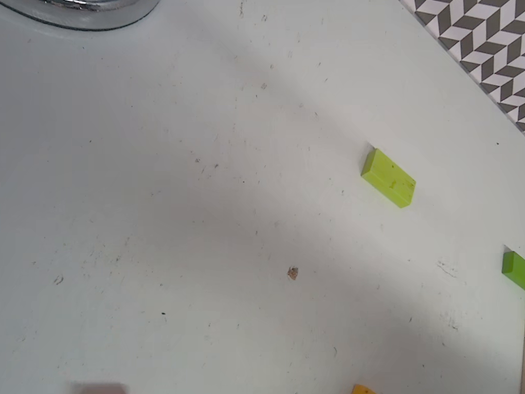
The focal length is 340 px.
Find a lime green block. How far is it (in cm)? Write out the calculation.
Position in the image: (391, 180)
Opposite edges: (366, 159), (412, 198)
Size in pixels = sqrt((412 - 366)^2 + (198 - 159)^2) = 60 px
Actual size ≈ 6.7 cm
Depth = focal length * actual size / size in pixels = 340 * 6.7 / 60 = 38.0 cm
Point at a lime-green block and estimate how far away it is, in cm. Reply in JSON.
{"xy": [521, 272], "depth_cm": 46.0}
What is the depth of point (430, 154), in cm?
43.2
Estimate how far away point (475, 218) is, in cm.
45.5
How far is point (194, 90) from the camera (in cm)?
28.6
